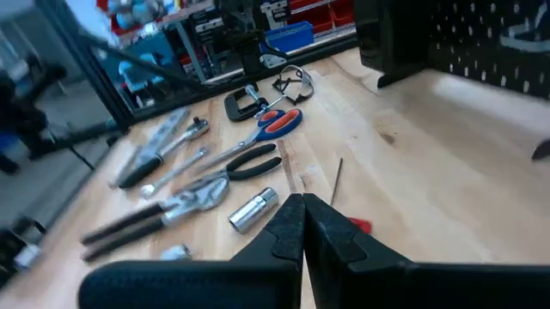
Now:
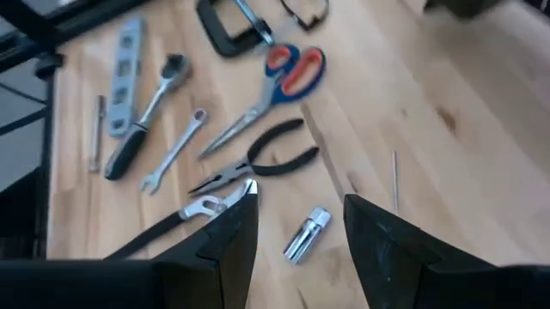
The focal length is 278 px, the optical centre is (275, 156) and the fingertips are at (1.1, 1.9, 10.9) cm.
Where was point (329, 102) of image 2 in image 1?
[299, 137]
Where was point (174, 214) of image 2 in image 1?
[155, 204]
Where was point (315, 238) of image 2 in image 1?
[260, 211]
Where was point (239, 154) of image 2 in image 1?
[221, 167]
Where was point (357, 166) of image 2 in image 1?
[310, 170]
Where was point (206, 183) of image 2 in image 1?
[189, 185]
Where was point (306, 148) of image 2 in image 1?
[271, 158]
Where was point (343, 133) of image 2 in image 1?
[304, 153]
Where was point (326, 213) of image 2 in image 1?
[272, 191]
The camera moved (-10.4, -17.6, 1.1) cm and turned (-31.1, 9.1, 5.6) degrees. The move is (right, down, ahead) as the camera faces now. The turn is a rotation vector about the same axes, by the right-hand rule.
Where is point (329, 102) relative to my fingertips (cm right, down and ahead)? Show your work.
Same point in image 1: (299, 137)
Lens distortion: small
With the camera's turn undone = (299, 137) rotated by (31.1, -9.1, -5.6) degrees = (243, -39)
Parallax in y = -39 − 102 = -141 px
Pixels from centre = -39 − 156 = -195 px
Depth = (focal length × move down − pixels from centre × move ahead) / parallax = (278 × (-17.6) − (-195) × 1.1) / (-141) = (-4892.8 − (-214.5)) / (-141) = -4678.3 / (-141) = 33.2 cm
Right of the camera = (x − centre x) × depth / focal length = (329 − 275) × 33.2 / 278 = 6.4 cm
Down from the camera = (y − centre y) × depth / focal length = (102 − 156) × 33.2 / 278 = -6.4 cm
From the fingertips = (right, down, depth) − fingertips = (6.4, -6.4, 33.2) − (1.1, 1.9, 10.9) = (5.3, -8.3, 22.3) cm
Between the fingers? no
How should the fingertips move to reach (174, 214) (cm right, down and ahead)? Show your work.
Same point in image 1: (155, 204)
Lens distortion: small
With the camera's turn undone = (155, 204) rotated by (31.1, -9.1, -5.6) degrees = (88, 61)
Parallax in y = 61 − 214 = -153 px
Pixels from centre = 61 − 156 = -95 px
Depth = (focal length × move down − pixels from centre × move ahead) / parallax = (278 × (-17.6) − (-95) × 1.1) / (-153) = (-4892.8 − (-104.5)) / (-153) = -4788.3 / (-153) = 31.3 cm
Right of the camera ≈ -11.5 cm
Down from the camera ≈ 6.5 cm
From the fingertips = (right, down, depth) − fingertips = (-11.5, 6.5, 31.3) − (1.1, 1.9, 10.9) = (-12.6, 4.6, 20.4) cm
Between the fingers? no
